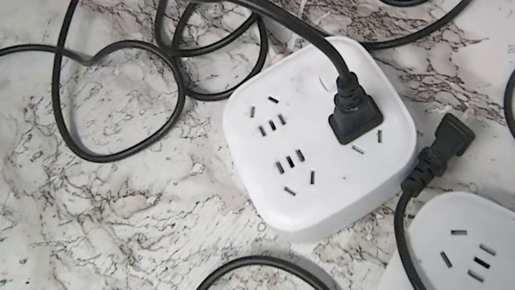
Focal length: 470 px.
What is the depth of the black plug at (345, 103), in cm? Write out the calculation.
Real size: about 2.8 cm
Edges: (336, 87), (364, 133)
Apparent size = sqrt((364 - 336)^2 + (133 - 87)^2) = 54 px
Distance from the camera = focal length * real size / apparent size = 470 * 2.8 / 54 = 24.4 cm
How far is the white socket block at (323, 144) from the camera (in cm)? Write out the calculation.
Real size: about 10.2 cm
Edges: (275, 64), (365, 214)
Apparent size = sqrt((365 - 275)^2 + (214 - 64)^2) = 175 px
Distance from the camera = focal length * real size / apparent size = 470 * 10.2 / 175 = 27.4 cm
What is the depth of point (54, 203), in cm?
31.4
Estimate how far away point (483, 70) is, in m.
0.297
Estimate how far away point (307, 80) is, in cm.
28.3
